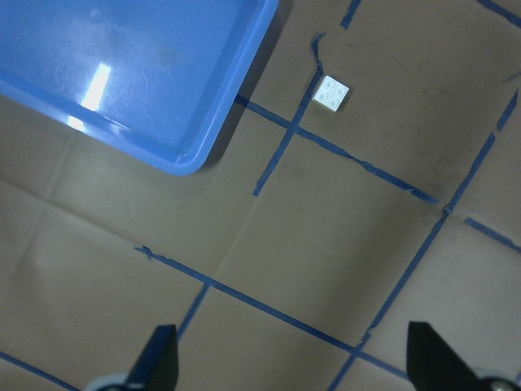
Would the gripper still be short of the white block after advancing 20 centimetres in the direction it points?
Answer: Yep
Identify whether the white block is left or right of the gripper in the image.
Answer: right
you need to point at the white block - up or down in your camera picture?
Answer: up
